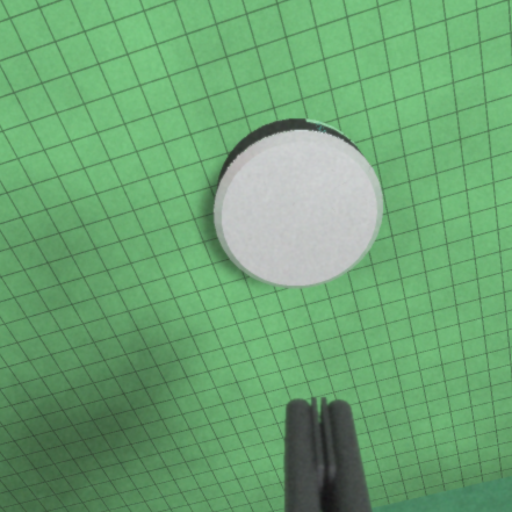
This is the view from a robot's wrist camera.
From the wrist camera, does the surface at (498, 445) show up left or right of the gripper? right
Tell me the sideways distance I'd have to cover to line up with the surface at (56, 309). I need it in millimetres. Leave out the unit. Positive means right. -145
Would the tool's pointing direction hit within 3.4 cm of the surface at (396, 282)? No.
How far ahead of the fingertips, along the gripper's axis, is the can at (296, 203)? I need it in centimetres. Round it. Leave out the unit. 15
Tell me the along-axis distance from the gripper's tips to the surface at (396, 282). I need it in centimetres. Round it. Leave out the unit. 19
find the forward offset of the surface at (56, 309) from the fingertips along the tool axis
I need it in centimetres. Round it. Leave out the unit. 18
